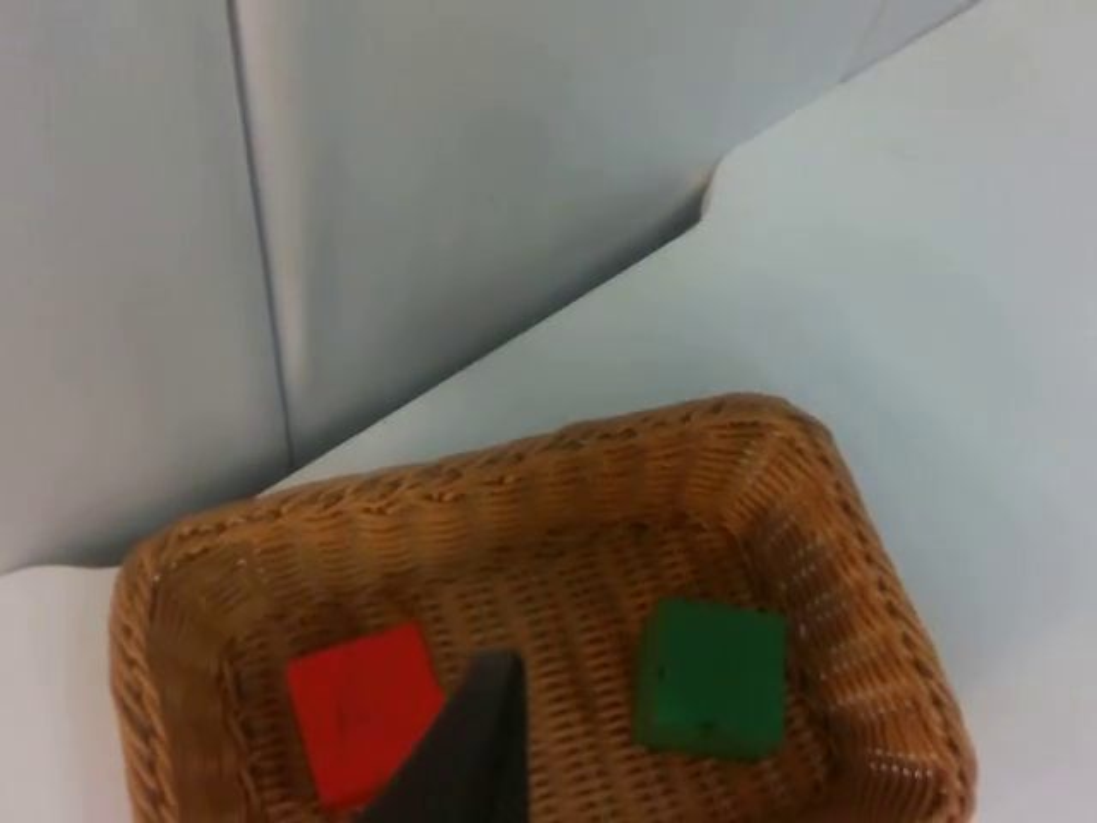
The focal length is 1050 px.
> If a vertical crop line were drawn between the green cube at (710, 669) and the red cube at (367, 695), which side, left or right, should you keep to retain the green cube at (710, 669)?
Right.
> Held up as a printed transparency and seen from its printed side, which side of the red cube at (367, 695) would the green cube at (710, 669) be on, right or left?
Right.
